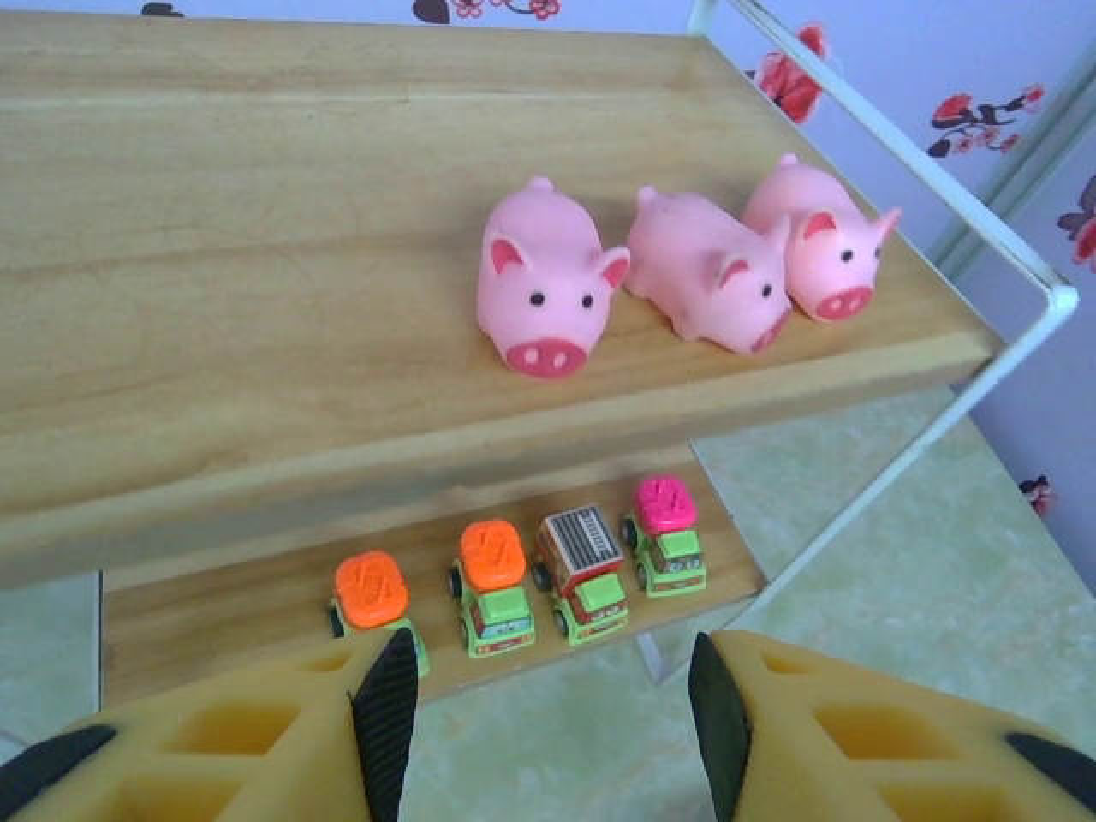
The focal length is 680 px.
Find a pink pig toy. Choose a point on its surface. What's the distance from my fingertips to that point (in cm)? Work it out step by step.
Where the fingertips would meet: at (555, 620), depth ≈ 9.5 cm
Pink pig toy: at (550, 281), depth ≈ 14.3 cm
Forward = object depth - fingertip depth = 14.3 - 9.5 = 4.8 cm
Right of the fingertips ≈ -0.1 cm
Down from the fingertips ≈ -5.7 cm
Straight-line distance = sqrt(forward^2 + right^2 + down^2) = sqrt(4.8^2 + (-0.1)^2 + (-5.7)^2) = 7.5 cm
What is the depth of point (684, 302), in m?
0.168
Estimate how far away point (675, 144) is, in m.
0.240
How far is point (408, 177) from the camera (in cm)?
19.8
